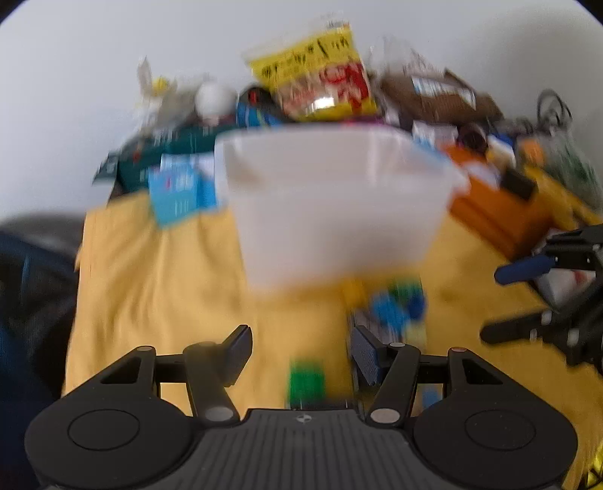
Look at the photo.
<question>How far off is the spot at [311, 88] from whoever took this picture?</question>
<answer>about 53.3 centimeters</answer>
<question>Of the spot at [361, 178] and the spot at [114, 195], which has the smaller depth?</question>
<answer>the spot at [361, 178]</answer>
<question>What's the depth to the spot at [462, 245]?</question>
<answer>about 39.5 centimeters</answer>
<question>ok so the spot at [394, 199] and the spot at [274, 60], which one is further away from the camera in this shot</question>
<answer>the spot at [274, 60]</answer>
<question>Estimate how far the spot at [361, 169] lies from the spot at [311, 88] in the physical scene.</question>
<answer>about 27.8 centimeters</answer>
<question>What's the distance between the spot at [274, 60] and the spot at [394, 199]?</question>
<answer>about 54.9 centimeters</answer>
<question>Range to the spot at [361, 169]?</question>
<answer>about 41.7 centimeters</answer>
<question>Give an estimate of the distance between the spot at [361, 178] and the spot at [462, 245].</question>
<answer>about 19.7 centimeters</answer>
